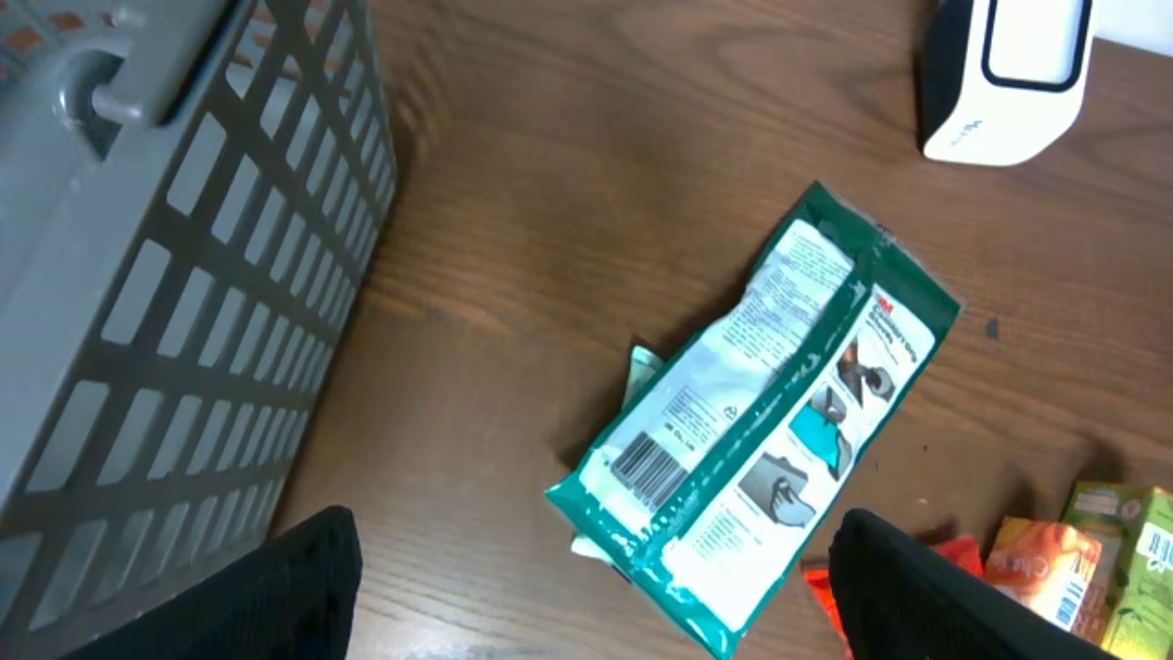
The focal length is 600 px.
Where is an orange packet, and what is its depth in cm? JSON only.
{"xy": [1045, 556], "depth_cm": 35.2}
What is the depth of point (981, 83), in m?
0.390
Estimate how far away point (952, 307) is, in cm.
41.7
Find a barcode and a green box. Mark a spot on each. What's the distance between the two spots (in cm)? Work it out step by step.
Barcode: at (646, 468), depth ≈ 33.8 cm
Green box: at (1118, 512), depth ≈ 37.0 cm
Difference across the image ≈ 30.2 cm
Depth difference = 37.0 - 33.8 = 3.2 cm
Straight-line distance = √(difference across the image² + depth difference²) = √(30.2² + 3.2²) = 30.4 cm
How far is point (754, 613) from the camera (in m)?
0.338
